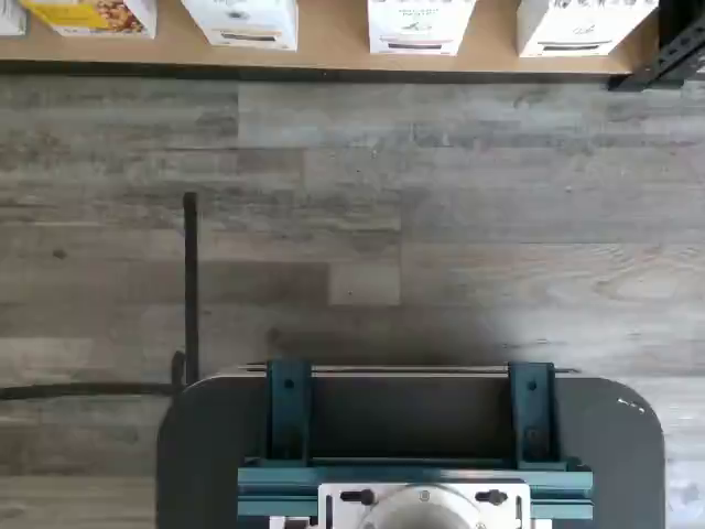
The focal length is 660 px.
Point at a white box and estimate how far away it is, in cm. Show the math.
Pixel: (554, 28)
Edges: (518, 28), (633, 28)
Span in pixels = 633 − 518 = 115 px
Real span ≈ 14.2 cm
Depth = focal length × real span ÷ span in pixels = 660 × 14.2 ÷ 115 = 81.5 cm
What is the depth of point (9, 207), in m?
1.01
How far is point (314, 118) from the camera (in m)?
1.00
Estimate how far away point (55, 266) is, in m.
1.00
